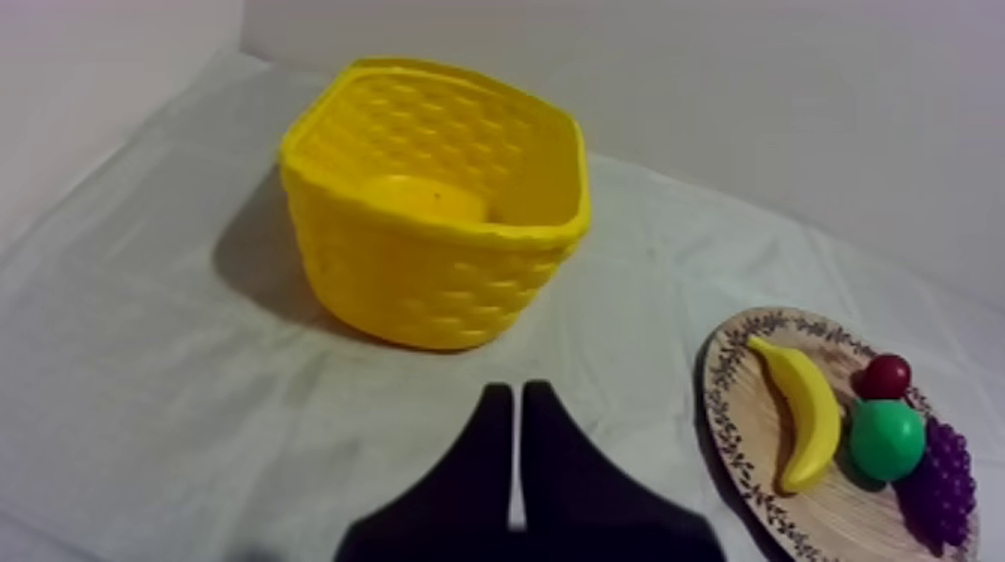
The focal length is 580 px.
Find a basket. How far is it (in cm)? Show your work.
Position in the image: (418, 277)
Edge pixels: (280, 146), (563, 259)
Span in pixels = √((563 − 280)² + (259 − 146)²) = 305 px
Physical span ≈ 17.7 cm
Depth = focal length × physical span ÷ span in pixels = 580 × 17.7 ÷ 305 = 33.7 cm
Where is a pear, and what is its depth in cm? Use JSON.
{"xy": [887, 437], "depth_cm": 36.9}
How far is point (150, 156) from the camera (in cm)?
44.6
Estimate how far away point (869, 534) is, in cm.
34.7
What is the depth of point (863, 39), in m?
0.571
